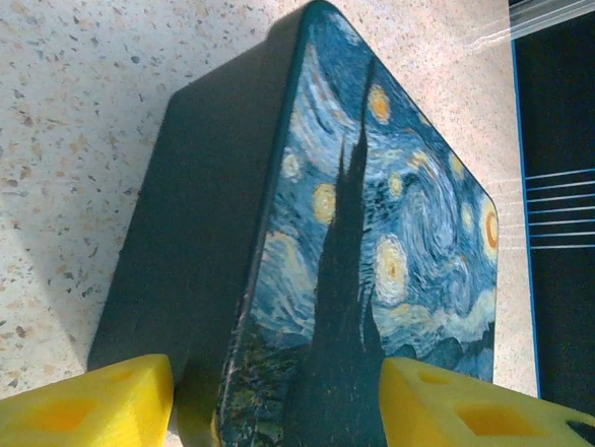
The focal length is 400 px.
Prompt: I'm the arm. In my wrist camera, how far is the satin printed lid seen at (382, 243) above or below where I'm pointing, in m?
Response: up 0.012

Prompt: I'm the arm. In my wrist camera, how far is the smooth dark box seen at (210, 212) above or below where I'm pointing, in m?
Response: up 0.029

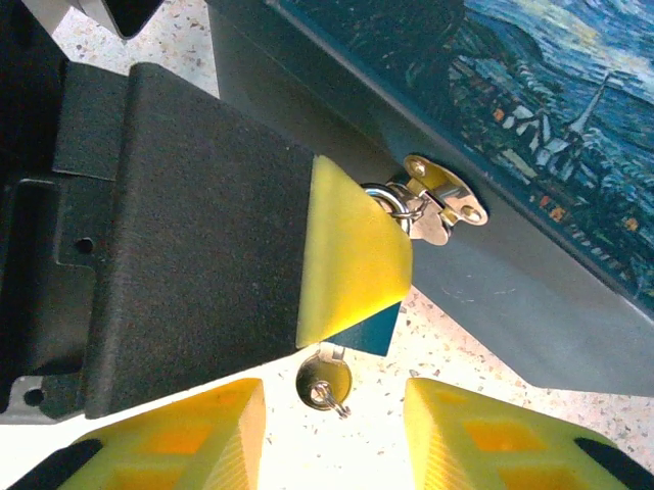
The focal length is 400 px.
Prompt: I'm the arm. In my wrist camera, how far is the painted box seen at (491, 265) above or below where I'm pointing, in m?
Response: up 0.019

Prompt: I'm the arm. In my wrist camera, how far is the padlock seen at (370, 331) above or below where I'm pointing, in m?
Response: up 0.012

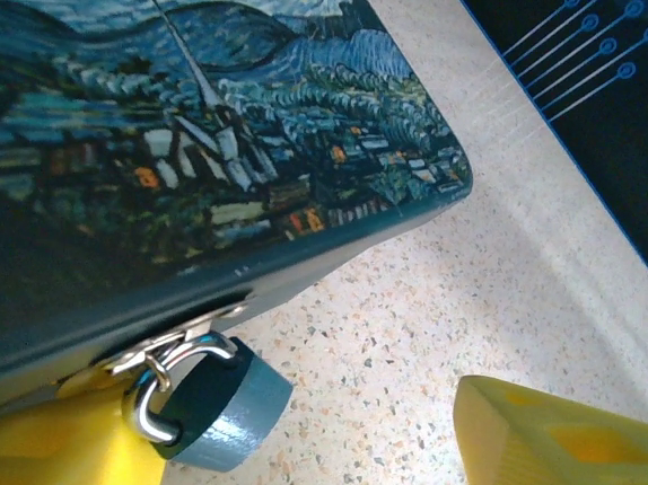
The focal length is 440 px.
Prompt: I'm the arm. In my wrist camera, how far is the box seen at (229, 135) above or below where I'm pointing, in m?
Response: up 0.055

